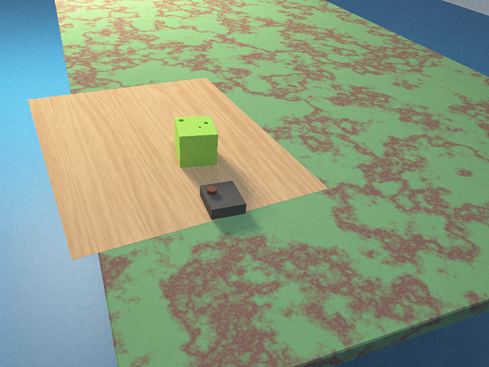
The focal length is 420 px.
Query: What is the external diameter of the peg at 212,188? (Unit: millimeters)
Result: 16 millimetres
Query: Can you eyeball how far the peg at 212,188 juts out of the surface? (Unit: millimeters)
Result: 7 millimetres
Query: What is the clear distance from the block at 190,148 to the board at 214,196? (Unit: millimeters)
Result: 80 millimetres
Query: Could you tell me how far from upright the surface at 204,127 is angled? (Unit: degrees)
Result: 89 degrees
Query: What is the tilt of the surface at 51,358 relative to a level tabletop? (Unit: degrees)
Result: 0 degrees
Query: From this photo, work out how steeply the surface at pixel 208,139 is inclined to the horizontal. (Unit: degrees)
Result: 90 degrees
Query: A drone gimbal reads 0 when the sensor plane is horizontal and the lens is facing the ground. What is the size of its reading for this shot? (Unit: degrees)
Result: 55 degrees
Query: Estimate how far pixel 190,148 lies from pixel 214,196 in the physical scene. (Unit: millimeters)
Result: 123 millimetres
